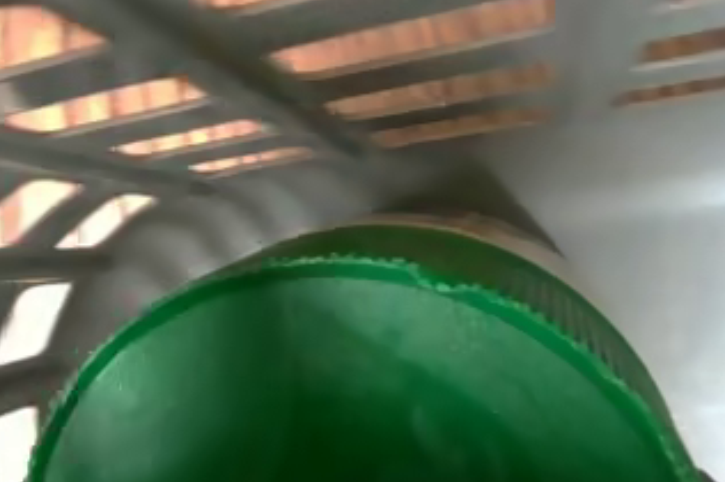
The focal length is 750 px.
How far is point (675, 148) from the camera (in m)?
0.123
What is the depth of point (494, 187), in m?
0.133
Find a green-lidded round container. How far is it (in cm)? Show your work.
Pixel: (363, 473)
Endpoints: (42, 441), (677, 441)
Size in the image = 677 - 42 = 635 px
Actual size ≈ 5.7 cm
Distance from the camera = focal length * actual size / size in the image = 750 * 5.7 / 635 = 6.7 cm
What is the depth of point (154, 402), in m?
0.069
